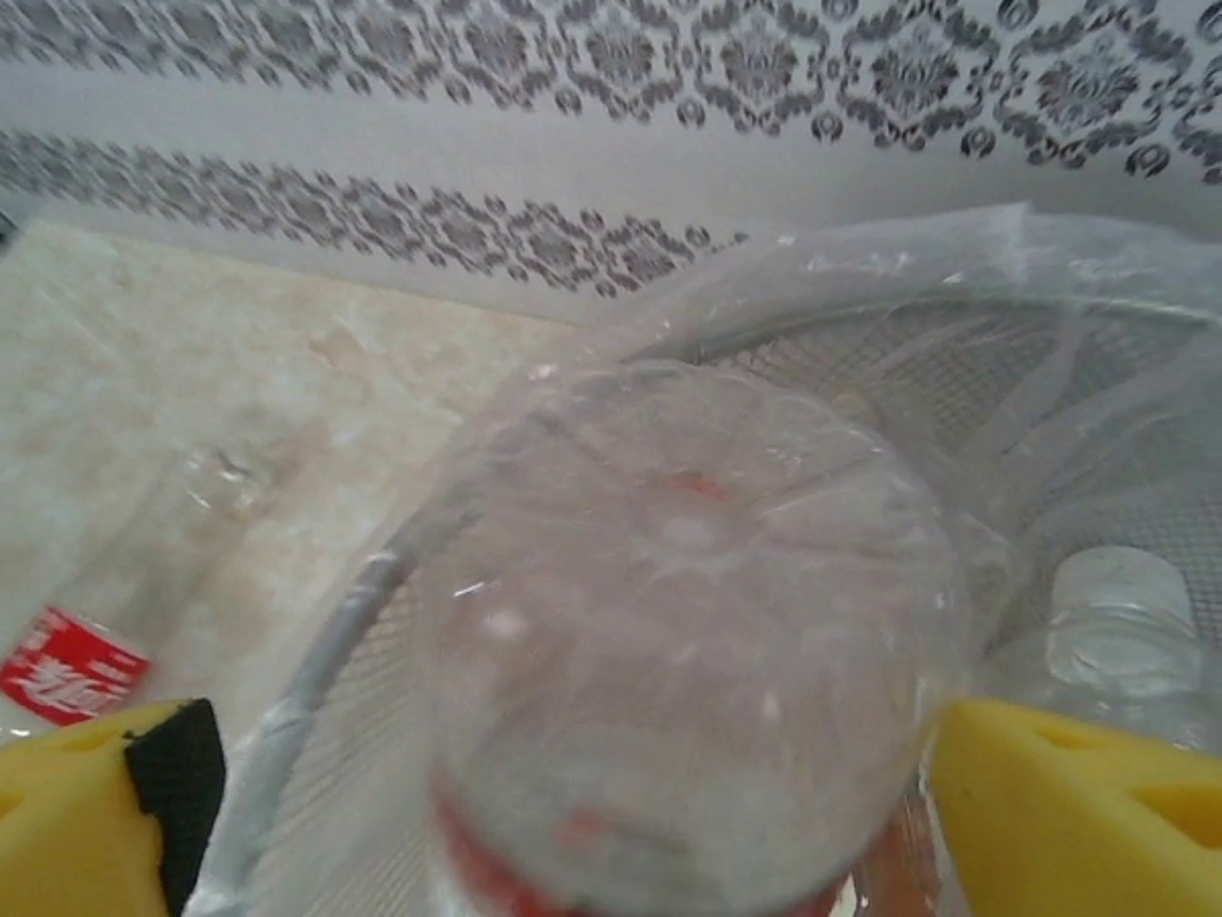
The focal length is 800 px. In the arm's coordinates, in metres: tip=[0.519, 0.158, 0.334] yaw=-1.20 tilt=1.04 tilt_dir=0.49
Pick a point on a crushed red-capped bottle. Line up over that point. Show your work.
Crushed red-capped bottle: at (80, 657)
Spot straight below the gripper: (706, 896)
Error right in the picture ≈ -0.310 m
Error up in the picture ≈ 0.109 m
Picture right, in the arm's axes = (cos(yaw), sin(yaw)) = (cos(-1.20), sin(-1.20)) = (0.362, -0.932)
Picture up, in the arm's axes = (-sin(yaw), cos(yaw)) = (0.932, 0.362)
Move = error right × picture right + error up × picture up = -0.310 × (0.362, -0.932) + 0.109 × (0.932, 0.362) = (-0.011, 0.328) m
Target = tip + move = (0.519, 0.158) + (-0.011, 0.328) = (0.508, 0.486) m
Distance to move = √((-0.011)² + 0.328²) = 0.328 m
Lined up before moving (within 0.02 m)? 0.328 ≥ 0.02, so no
